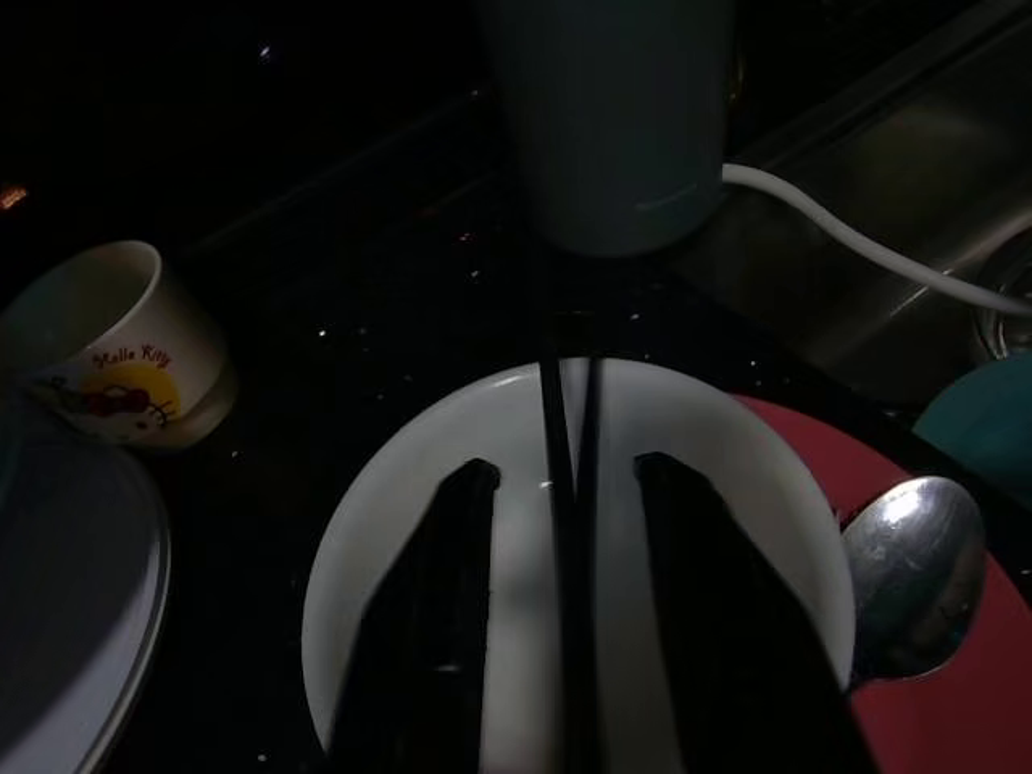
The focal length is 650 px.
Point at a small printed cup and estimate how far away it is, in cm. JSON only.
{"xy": [102, 347], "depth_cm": 26.6}
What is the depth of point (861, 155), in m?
0.426
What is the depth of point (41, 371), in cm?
26.4
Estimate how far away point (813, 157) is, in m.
0.413
